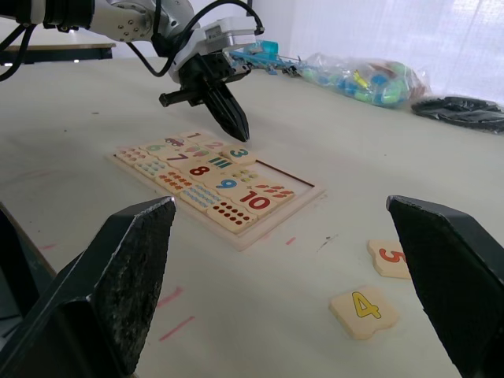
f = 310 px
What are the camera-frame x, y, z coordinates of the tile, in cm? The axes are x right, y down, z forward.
(6.9, 7.7, 18.5)
